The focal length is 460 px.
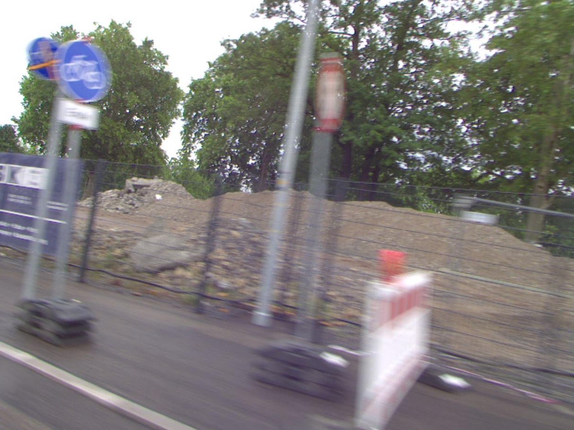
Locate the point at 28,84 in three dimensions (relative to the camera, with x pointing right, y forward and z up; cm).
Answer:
(-3608, 6268, 1752)

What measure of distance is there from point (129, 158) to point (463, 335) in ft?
199

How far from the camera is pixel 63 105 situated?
4.47 m

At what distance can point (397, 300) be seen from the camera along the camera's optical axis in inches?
153

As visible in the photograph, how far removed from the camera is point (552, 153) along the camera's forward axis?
2621 cm

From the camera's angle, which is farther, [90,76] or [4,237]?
[4,237]

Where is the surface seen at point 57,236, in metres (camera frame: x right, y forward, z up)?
(-4.13, 8.10, -0.37)

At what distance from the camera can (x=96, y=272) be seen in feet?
25.4

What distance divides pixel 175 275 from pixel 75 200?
93.3 inches

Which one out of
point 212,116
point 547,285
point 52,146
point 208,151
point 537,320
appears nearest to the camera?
point 537,320

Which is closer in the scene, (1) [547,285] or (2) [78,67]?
(2) [78,67]

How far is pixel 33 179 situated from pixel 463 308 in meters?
8.58

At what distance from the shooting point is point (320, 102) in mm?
4069

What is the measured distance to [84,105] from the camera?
4713 mm

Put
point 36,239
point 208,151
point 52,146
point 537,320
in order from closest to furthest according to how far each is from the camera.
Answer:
point 36,239 < point 537,320 < point 208,151 < point 52,146

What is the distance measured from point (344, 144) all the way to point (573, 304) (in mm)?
16234

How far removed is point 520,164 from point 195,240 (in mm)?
23448

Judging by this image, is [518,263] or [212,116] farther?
[212,116]

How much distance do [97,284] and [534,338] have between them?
306 inches

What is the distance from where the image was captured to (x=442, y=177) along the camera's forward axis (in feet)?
140

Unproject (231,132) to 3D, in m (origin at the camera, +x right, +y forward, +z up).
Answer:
(-5.28, 43.20, 7.42)

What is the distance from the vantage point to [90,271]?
30.4 feet

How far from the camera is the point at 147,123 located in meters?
64.9
